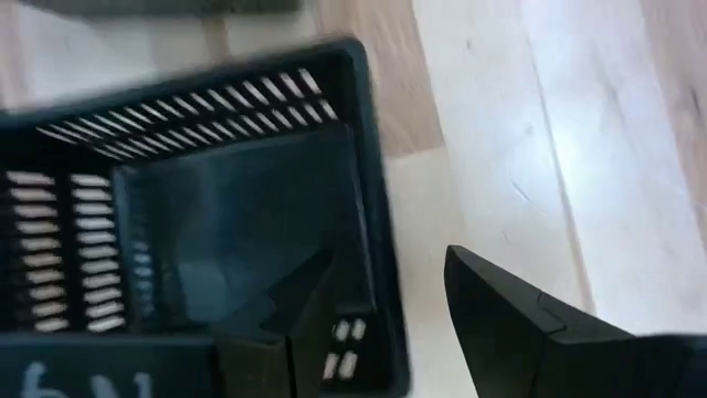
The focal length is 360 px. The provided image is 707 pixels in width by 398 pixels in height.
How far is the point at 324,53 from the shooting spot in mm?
118

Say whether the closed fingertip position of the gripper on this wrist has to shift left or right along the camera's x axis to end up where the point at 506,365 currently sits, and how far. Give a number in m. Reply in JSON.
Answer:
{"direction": "right", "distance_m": 0.020}

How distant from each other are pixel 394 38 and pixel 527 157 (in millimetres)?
83

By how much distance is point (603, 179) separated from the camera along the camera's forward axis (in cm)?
15.1

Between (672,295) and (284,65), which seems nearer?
(284,65)

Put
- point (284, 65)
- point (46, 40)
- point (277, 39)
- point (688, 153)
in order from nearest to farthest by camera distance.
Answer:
point (284, 65) < point (688, 153) < point (277, 39) < point (46, 40)

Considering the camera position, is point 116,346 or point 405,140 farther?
point 405,140

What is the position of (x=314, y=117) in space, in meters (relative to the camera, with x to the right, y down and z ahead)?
(-0.019, -0.038, 0.163)

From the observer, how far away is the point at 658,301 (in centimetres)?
14.7

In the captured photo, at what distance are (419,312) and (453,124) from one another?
8.8 cm

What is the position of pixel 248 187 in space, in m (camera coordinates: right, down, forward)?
(-0.055, -0.007, 0.180)

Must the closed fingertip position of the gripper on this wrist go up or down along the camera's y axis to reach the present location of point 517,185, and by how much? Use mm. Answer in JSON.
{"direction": "up", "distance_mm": 26}

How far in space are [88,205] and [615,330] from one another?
0.215m

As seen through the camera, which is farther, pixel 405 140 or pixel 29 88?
pixel 29 88

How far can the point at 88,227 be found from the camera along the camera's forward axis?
0.176 m

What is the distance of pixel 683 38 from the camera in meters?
0.147

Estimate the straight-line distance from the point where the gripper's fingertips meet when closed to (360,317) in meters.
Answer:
0.065

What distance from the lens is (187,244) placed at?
186 millimetres

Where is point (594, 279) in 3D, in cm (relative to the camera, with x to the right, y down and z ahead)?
(10.2, 3.3, 15.1)

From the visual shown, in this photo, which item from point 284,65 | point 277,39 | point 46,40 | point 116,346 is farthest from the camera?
point 46,40

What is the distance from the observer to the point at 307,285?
76mm

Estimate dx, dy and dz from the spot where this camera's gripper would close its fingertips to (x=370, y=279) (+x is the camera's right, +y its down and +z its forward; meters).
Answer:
(-0.004, 0.018, 0.057)

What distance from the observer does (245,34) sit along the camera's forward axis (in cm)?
18.4

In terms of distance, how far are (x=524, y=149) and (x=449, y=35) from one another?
0.063m

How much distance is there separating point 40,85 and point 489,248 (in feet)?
0.879

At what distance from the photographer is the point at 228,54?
186mm

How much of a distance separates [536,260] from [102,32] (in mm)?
260
